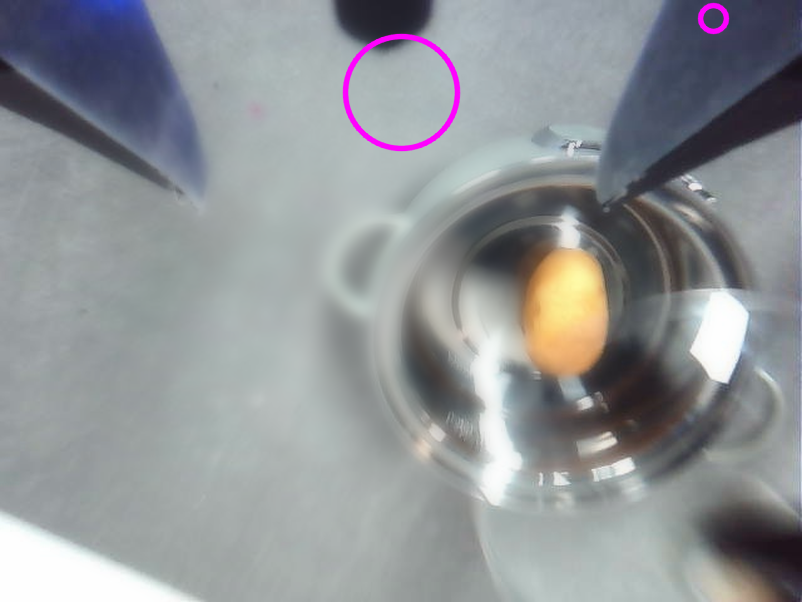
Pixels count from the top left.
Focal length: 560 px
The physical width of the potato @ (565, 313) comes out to 5.6 cm.
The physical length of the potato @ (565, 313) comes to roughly 9.0 cm.
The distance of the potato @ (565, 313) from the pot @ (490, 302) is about 10.3 cm.
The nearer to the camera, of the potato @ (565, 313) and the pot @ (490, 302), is the potato.
